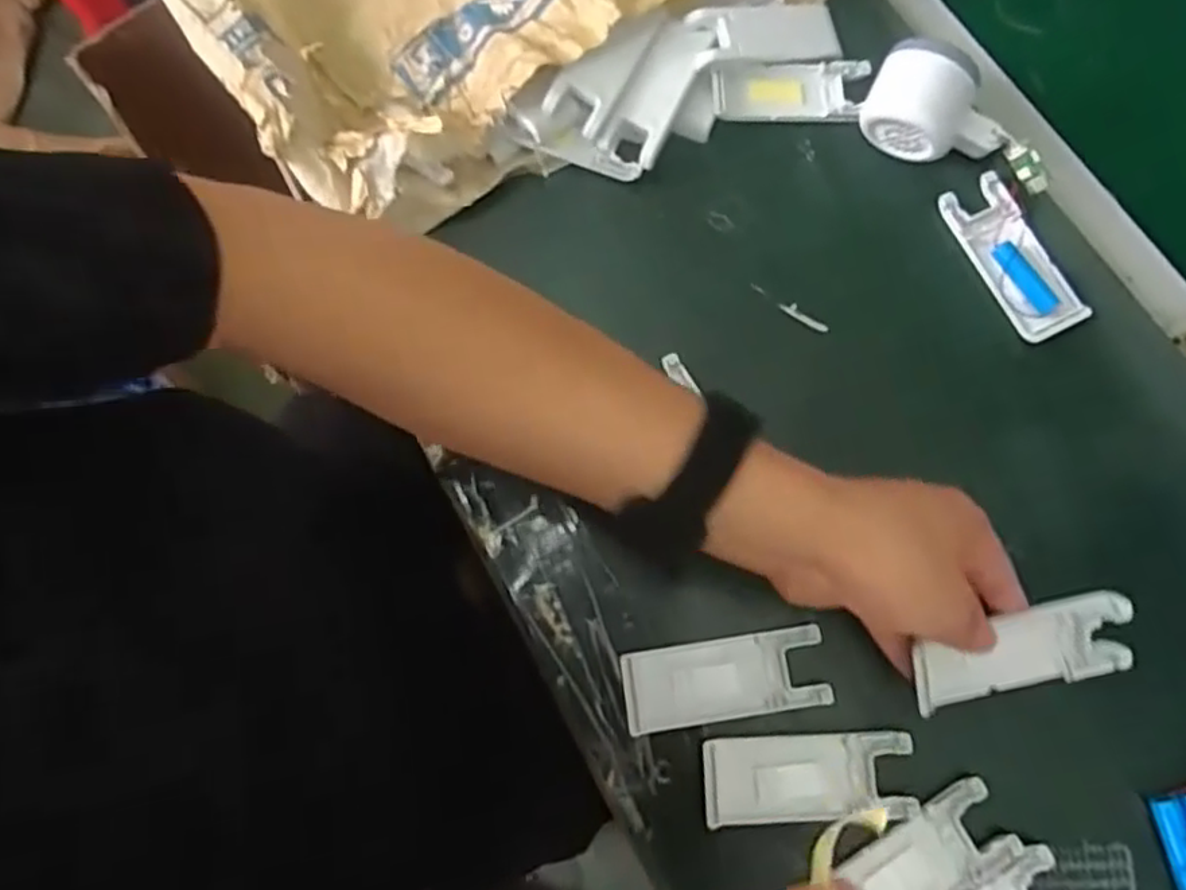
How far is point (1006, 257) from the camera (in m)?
0.487
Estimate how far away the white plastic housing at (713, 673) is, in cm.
42.3
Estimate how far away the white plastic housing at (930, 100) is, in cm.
50.2
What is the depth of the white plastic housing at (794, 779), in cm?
41.3
